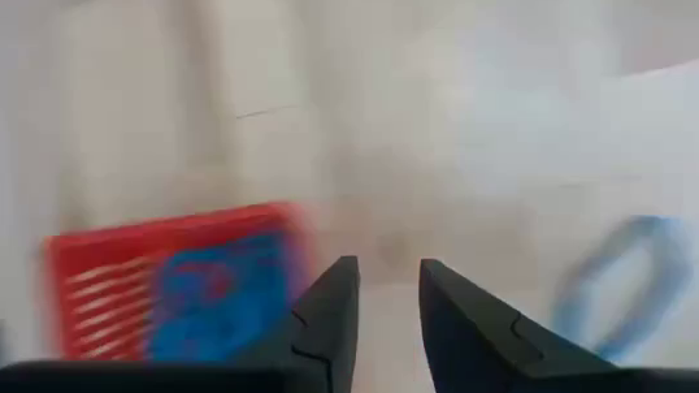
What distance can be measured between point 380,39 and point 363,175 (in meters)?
0.066

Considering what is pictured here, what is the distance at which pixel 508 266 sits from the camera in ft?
0.655

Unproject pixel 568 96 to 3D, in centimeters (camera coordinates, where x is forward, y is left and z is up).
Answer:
(19.3, -10.1, 4.6)

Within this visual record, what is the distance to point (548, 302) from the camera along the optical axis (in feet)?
0.646

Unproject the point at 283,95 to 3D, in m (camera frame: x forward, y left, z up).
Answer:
(0.215, 0.033, 0.051)

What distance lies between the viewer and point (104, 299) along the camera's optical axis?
19.2 cm

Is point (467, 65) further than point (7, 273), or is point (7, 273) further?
point (7, 273)

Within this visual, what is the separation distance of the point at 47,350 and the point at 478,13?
0.975 feet

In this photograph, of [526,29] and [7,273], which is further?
[7,273]

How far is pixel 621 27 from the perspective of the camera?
0.188 m

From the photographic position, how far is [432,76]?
0.202m

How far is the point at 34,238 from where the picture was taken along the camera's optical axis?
0.241 m

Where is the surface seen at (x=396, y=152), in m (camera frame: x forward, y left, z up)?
(0.206, -0.023, 0.021)

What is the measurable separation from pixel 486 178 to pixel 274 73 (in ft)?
0.385

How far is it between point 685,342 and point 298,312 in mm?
204

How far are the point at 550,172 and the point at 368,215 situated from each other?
8.8cm

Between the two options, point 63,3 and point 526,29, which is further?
point 63,3

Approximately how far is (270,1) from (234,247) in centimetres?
12.4

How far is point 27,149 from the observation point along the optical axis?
24.0 cm

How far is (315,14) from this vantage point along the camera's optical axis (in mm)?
211

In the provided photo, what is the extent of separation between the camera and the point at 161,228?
0.546 ft
